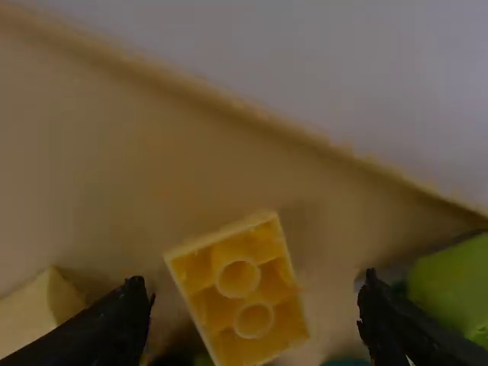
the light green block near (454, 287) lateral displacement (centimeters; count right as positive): 7
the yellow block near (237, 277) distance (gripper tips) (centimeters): 1
